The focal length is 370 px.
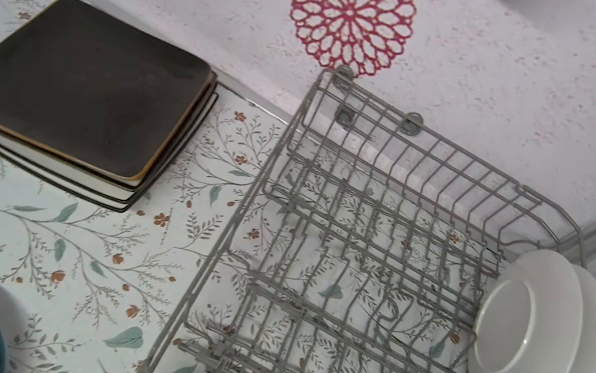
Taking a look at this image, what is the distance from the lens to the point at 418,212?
55.4 centimetres

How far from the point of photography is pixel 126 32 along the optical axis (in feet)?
1.612

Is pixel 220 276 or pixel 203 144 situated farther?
pixel 203 144

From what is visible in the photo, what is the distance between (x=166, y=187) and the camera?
0.454 m

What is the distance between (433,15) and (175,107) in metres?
0.329

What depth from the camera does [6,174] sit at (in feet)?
1.328

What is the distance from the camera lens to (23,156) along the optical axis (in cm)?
39.3

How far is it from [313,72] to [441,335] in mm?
389

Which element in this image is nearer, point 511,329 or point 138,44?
point 511,329

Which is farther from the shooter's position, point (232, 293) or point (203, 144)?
point (203, 144)

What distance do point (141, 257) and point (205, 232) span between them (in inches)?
2.87

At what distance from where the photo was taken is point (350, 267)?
46.9 centimetres

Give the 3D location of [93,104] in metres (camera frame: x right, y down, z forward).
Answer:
(-0.227, -0.085, 0.422)

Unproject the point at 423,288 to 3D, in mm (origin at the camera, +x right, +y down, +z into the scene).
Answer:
(168, 128, 484)

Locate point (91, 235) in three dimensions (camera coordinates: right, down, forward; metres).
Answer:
(-0.218, 0.050, 0.397)

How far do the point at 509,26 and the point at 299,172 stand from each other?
0.306 meters

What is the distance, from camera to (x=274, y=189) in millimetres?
498

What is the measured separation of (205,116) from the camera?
50.8 cm

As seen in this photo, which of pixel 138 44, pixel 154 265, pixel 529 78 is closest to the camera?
pixel 154 265

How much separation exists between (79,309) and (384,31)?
459mm

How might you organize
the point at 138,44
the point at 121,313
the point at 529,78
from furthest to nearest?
the point at 138,44
the point at 529,78
the point at 121,313

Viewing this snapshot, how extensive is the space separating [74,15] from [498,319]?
612mm

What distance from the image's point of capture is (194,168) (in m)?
0.479
